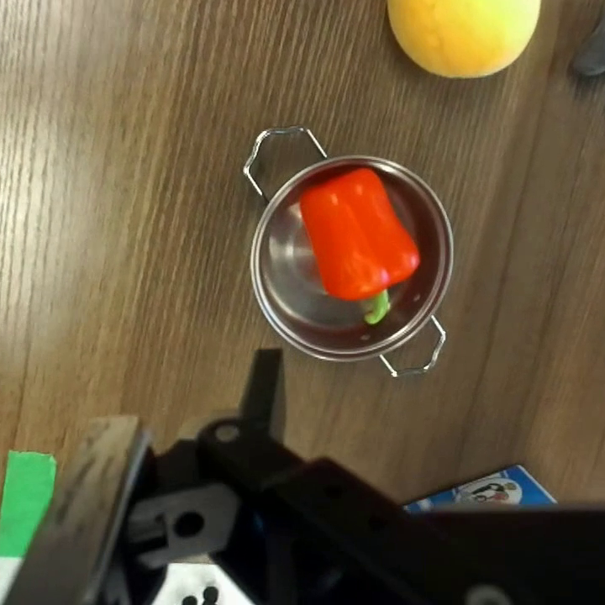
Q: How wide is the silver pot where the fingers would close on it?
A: roughly 99 mm
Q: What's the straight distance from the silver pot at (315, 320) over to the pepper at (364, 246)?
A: roughly 59 mm
